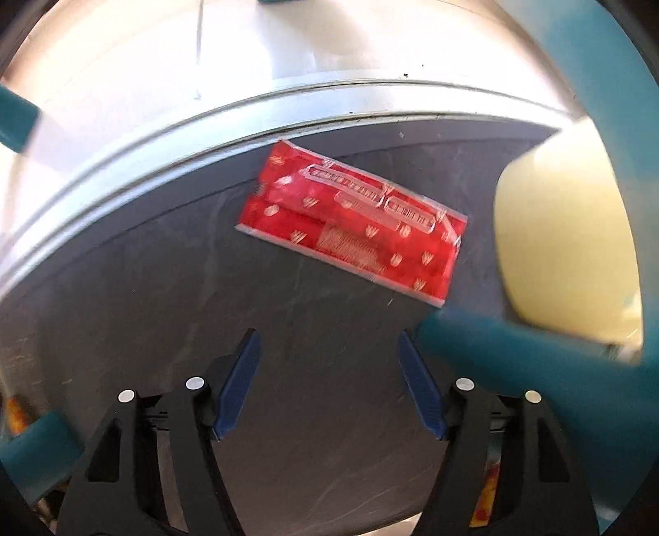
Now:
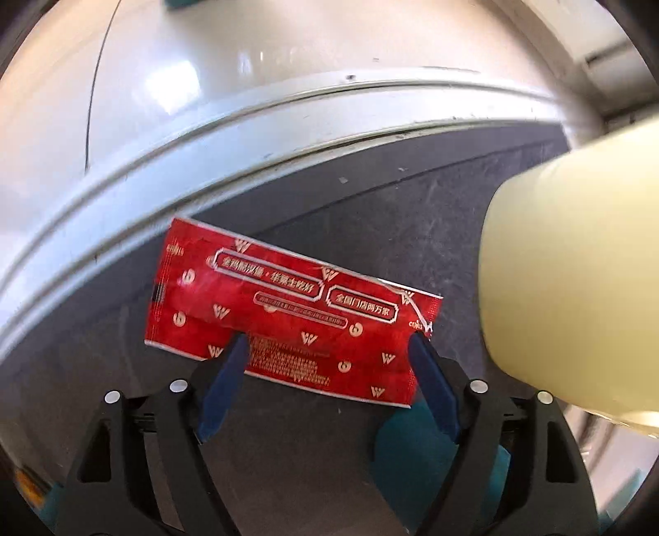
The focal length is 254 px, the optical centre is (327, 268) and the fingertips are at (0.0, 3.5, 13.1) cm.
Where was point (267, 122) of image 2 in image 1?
[348, 91]
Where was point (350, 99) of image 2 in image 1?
[406, 88]
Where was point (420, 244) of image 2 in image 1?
[451, 184]
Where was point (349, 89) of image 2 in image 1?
[405, 82]
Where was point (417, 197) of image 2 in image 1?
[449, 155]
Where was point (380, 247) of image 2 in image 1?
[424, 180]
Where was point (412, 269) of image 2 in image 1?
[446, 199]
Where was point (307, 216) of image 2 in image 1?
[373, 152]
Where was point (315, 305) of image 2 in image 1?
[377, 209]
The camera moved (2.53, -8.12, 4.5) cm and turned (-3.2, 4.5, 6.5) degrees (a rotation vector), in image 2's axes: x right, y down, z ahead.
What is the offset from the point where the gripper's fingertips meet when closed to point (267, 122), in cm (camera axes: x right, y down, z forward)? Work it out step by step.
Same point in image 1: (348, 91)
Lens distortion: too large to triangulate
Depth ≈ 14.1 cm
Right of the camera ≈ -3.8 cm
Down from the camera ≈ -9.4 cm
From the fingertips = (right, down, depth) − fingertips = (-3.8, -9.4, 14.1) − (0.0, 3.5, 13.1) = (-3.8, -12.9, 1.0) cm
Would closing now pinch that exact spot? no
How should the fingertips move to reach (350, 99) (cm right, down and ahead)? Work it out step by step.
Same point in image 1: (406, 88)
Lens distortion: too large to triangulate
Depth ≈ 15.3 cm
Right of the camera ≈ 1.7 cm
Down from the camera ≈ -12.1 cm
From the fingertips = (right, down, depth) − fingertips = (1.7, -12.1, 15.3) − (0.0, 3.5, 13.1) = (1.7, -15.6, 2.2) cm
Would closing now pinch that exact spot? no
